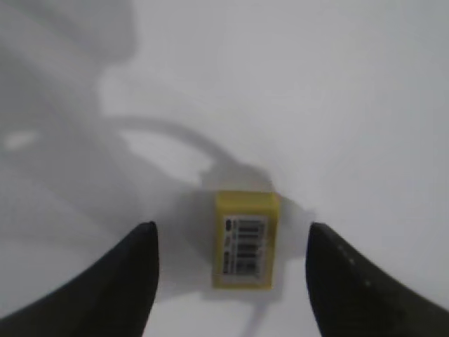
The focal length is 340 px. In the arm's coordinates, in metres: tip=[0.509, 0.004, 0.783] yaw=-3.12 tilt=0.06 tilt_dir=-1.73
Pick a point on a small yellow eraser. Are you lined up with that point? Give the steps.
Small yellow eraser: at (245, 241)
Where the gripper would land: (232, 257)
Error right in the image ~ 0.004 m
Error up in the image ~ 0.006 m
Image right, in the arm's axes = (cos(yaw), sin(yaw)) = (cos(-3.12), sin(-3.12)) = (-1.000, -0.022)
Image up, in the arm's axes = (-sin(yaw), cos(yaw)) = (0.022, -1.000)
Move = error right * image right + error up * image up = 0.004 * (-1.000, -0.022) + 0.006 * (0.022, -1.000) = (-0.004, -0.006) m
Target = tip + move = (0.509, 0.004) + (-0.004, -0.006) = (0.505, -0.002) m
Distance to move = sqrt((-0.004)**2 + (-0.006)**2) = 0.007 m
Lined up (within 0.02 m)? 0.007 < 0.02, so yes
